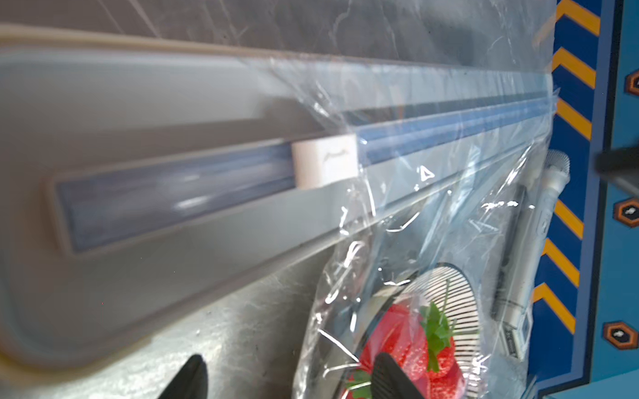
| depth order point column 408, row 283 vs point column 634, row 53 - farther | Point column 634, row 53 |
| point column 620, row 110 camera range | 55.5 centimetres |
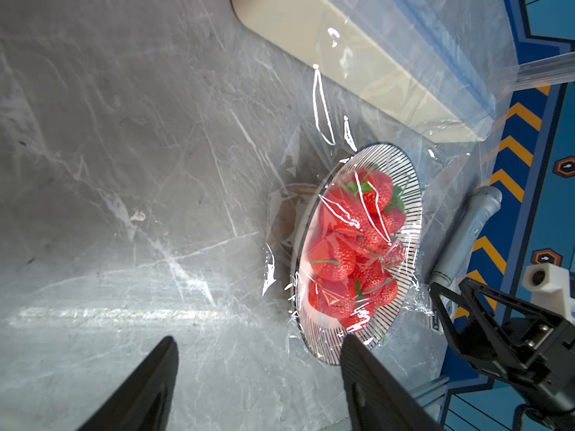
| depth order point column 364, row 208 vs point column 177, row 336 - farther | Point column 364, row 208 |
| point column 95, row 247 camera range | 12.4 centimetres |
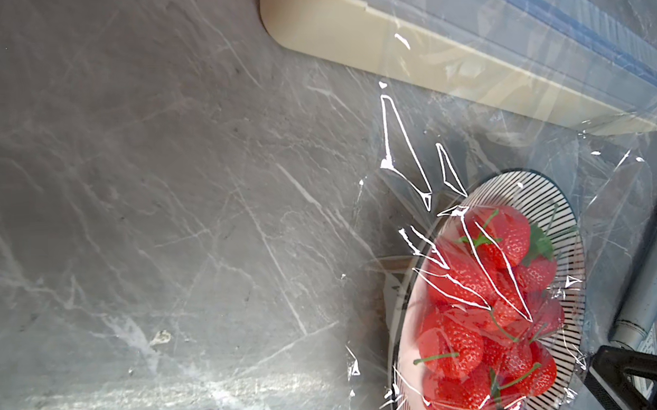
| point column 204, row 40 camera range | 16.5 centimetres |
